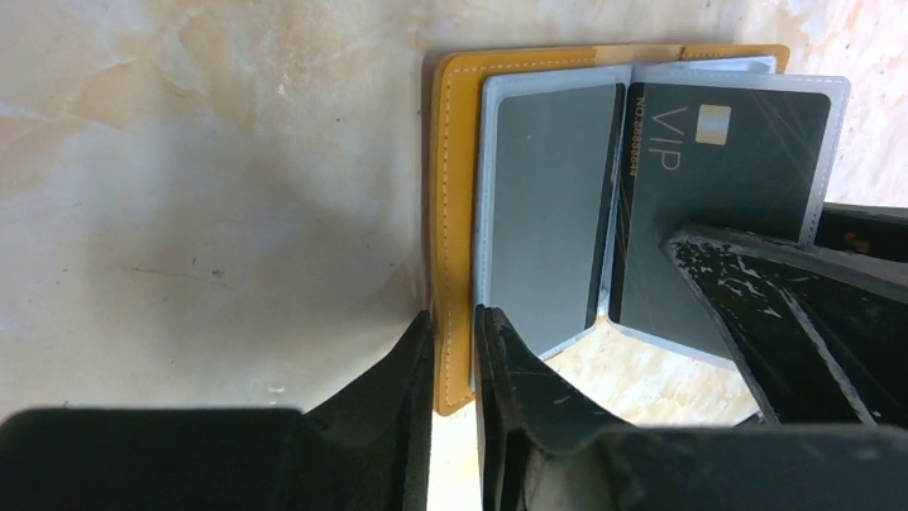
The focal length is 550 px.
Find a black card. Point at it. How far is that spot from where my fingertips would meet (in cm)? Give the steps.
Where the fingertips would meet: at (461, 321), depth ≈ 14.9 cm
Black card: at (722, 149), depth ≈ 15.8 cm
Ahead = object depth - fingertip depth = 15.8 - 14.9 = 0.9 cm
Right of the fingertips ≈ 7.6 cm
Down from the fingertips ≈ -4.9 cm
Total distance = √(ahead² + right² + down²) = √(0.9² + 7.6² + (-4.9)²) = 9.1 cm
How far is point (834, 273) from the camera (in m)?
0.14
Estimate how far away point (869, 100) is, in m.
0.35
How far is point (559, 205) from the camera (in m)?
0.17
